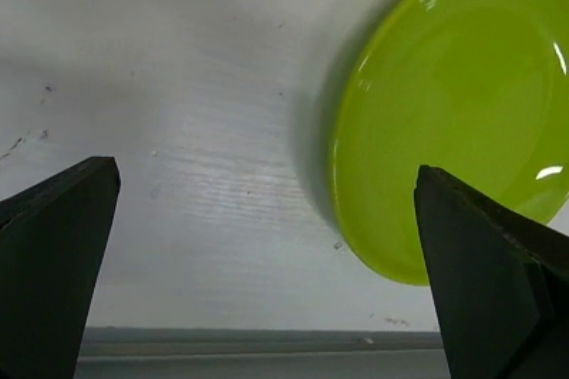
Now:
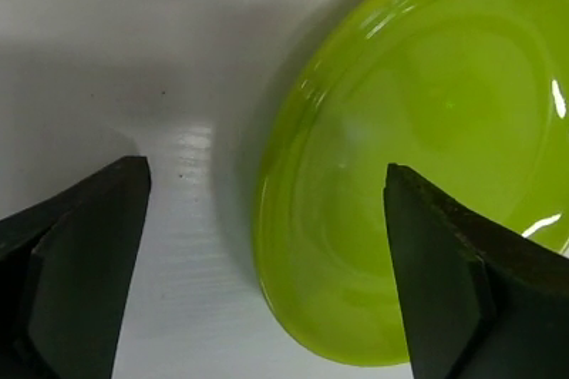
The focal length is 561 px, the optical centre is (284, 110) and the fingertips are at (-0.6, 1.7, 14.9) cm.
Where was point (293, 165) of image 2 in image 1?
[354, 127]
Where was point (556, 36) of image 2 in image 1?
[560, 22]
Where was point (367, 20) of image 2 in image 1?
[420, 0]
